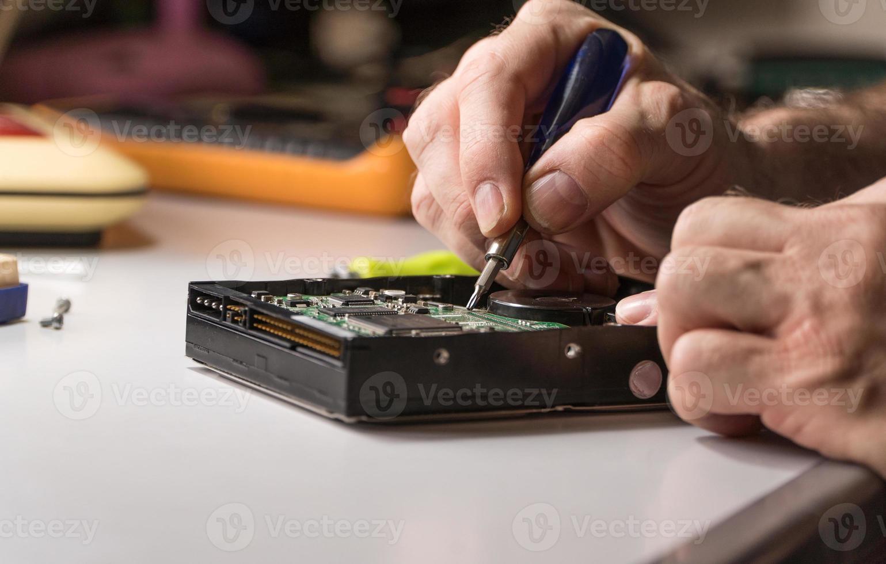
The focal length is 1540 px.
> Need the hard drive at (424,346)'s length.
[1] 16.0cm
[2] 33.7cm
[1] 16.0cm
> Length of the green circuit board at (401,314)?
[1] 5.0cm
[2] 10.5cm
[2] 10.5cm
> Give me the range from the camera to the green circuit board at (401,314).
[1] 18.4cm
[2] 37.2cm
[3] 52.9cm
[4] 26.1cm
[3] 52.9cm
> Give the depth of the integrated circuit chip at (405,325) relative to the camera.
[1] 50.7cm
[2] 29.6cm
[1] 50.7cm
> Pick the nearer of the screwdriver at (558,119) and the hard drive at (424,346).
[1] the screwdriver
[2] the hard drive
[2] the hard drive
